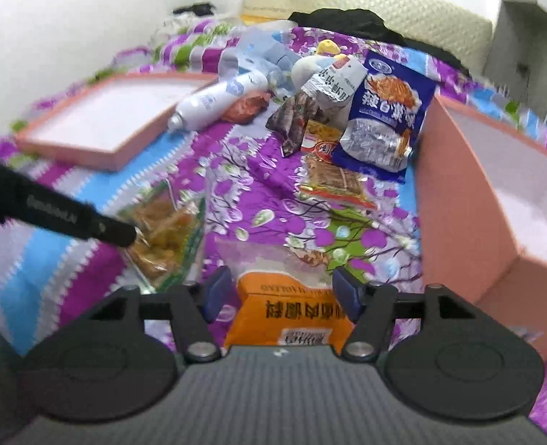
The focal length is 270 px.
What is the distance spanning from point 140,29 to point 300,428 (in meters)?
1.96

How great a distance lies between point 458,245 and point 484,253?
40 mm

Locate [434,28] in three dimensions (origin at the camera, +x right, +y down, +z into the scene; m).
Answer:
(1.091, -1.311, 1.222)

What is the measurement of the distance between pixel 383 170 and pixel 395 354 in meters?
0.33

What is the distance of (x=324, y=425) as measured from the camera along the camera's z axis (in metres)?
0.04

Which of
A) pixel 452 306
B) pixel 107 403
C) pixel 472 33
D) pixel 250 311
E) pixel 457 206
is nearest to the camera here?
pixel 107 403

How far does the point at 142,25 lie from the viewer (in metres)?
1.24

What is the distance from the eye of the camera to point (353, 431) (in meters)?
0.03

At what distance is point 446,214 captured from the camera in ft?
0.68

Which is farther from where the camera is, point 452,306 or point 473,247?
point 473,247

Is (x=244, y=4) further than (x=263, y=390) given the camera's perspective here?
Yes

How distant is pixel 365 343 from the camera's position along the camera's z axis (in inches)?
2.34

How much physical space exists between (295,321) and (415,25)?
2.02 metres

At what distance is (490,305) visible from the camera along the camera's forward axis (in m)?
0.12

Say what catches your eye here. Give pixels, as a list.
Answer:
- floral bedspread (262,172)
- orange pack (292,313)

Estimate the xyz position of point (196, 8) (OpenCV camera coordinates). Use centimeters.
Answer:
(-62.1, -163.0, 152.5)

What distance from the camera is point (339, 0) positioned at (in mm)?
1324

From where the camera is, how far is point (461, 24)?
3.660 ft
